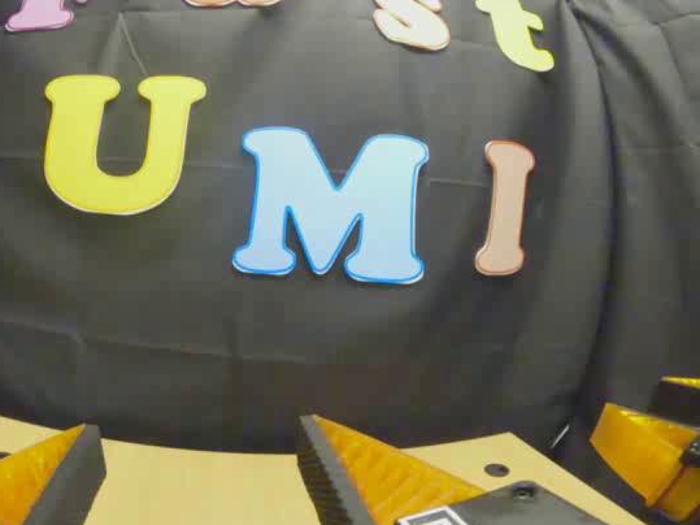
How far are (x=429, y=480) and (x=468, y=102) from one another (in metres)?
0.822

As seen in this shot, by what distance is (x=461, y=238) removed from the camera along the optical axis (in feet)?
2.564

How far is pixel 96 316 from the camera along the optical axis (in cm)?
61.7

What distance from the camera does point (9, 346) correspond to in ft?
1.853

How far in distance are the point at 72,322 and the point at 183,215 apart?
30.3 centimetres

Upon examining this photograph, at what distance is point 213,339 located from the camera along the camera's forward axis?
0.684m

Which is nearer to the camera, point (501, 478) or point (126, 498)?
point (126, 498)

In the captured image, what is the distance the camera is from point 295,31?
2.190 ft

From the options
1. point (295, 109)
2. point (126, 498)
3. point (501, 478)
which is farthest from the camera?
point (295, 109)

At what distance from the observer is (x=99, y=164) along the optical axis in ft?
1.918

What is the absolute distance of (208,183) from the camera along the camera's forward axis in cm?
65.5

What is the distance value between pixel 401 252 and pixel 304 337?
238 millimetres

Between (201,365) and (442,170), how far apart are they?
1.942 ft

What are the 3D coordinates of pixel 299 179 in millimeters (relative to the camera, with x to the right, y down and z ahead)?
(-80, -154, 671)

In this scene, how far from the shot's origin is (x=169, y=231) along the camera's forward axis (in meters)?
0.645

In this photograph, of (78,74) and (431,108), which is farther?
(431,108)

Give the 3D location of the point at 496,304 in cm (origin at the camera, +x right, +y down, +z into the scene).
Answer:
(31.1, 9.8, 82.6)

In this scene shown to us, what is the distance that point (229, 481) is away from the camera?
0.555 metres

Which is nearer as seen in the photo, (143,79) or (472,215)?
(143,79)

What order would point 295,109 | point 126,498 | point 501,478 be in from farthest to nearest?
1. point 295,109
2. point 501,478
3. point 126,498

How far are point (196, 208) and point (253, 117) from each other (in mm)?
203

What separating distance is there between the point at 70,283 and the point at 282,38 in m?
0.645

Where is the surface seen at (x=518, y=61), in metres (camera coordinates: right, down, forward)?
(0.431, -0.482, 0.796)
